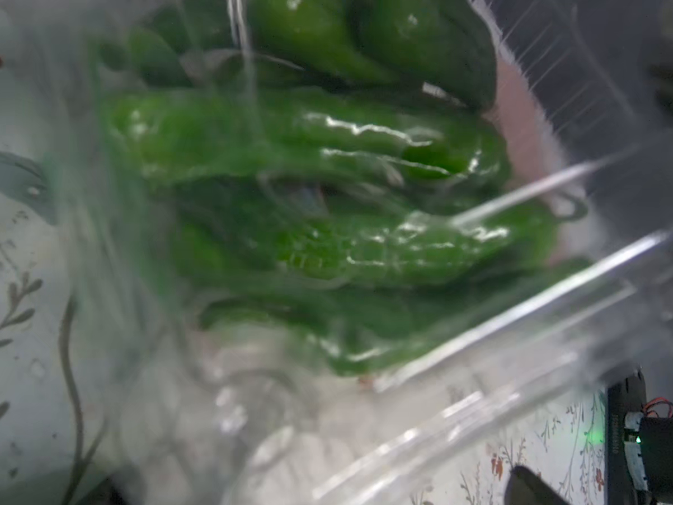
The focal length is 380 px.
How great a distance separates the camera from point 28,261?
0.092 metres

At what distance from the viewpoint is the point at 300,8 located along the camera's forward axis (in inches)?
4.37

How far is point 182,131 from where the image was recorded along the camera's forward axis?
91mm

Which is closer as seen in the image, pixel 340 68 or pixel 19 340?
pixel 19 340

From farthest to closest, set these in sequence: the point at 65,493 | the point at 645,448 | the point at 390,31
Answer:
1. the point at 645,448
2. the point at 390,31
3. the point at 65,493

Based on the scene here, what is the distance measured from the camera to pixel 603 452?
30.9cm

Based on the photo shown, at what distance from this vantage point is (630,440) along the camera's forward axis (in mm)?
327

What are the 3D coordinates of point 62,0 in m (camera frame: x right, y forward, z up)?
(-0.085, 0.115, 0.073)

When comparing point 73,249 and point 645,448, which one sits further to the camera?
point 645,448

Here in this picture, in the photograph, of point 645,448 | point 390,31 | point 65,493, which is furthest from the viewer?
point 645,448

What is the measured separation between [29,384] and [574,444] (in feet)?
1.078

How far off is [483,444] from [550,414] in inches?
3.55

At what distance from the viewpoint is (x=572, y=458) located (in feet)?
0.880

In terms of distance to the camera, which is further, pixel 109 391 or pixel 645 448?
pixel 645 448

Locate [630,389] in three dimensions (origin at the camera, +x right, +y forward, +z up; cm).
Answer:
(28.0, 36.8, -12.4)

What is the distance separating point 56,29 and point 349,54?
0.290ft

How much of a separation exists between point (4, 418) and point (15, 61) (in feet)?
0.291

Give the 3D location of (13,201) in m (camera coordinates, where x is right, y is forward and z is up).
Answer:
(-0.084, 0.093, 0.012)

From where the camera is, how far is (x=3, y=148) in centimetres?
9.5

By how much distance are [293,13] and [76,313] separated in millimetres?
99

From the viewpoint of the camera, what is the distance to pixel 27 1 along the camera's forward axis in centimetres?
10.8

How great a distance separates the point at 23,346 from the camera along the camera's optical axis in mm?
87
